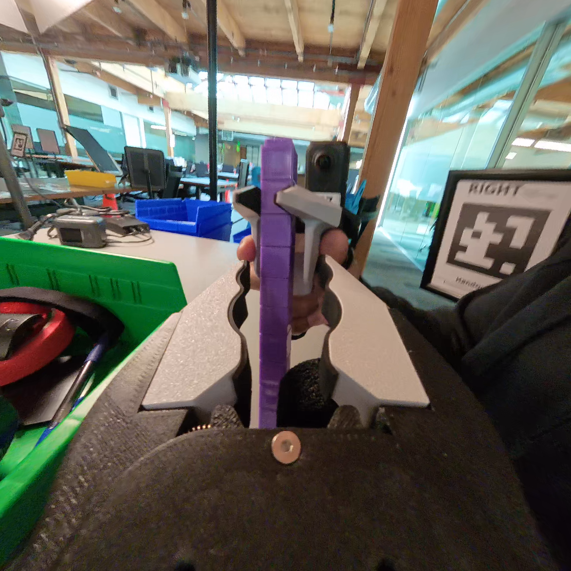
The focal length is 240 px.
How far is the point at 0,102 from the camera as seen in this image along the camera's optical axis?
49.0 centimetres

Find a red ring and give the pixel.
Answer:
(34,346)

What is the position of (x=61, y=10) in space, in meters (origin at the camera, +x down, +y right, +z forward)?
(-0.500, -0.408, 0.436)

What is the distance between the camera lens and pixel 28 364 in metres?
0.21

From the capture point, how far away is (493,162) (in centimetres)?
235.2

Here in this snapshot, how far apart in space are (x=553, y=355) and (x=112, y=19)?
7139mm

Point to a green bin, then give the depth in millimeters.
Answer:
(92, 278), 253 millimeters

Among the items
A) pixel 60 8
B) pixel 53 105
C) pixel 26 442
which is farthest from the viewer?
pixel 53 105

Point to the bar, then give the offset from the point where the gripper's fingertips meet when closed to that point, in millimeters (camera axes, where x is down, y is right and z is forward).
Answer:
(275, 278), offset (12, -7, -7)

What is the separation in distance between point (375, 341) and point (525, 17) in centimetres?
388.5

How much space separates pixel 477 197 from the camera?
1.723ft

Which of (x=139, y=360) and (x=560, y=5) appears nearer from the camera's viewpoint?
(x=139, y=360)

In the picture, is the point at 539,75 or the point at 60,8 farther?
the point at 539,75

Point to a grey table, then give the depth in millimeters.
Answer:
[197,256], 549 millimeters

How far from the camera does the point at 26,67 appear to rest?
182.51 inches

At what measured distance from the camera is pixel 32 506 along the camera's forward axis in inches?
4.69

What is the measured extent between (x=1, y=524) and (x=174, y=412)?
13.0 cm

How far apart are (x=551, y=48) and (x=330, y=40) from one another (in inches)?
144.98

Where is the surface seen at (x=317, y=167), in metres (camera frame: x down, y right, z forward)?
(-0.123, 0.034, 0.250)

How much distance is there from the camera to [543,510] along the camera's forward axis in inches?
6.14

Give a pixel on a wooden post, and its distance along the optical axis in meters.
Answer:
(392, 123), 1.417 meters

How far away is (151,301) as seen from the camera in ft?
0.84
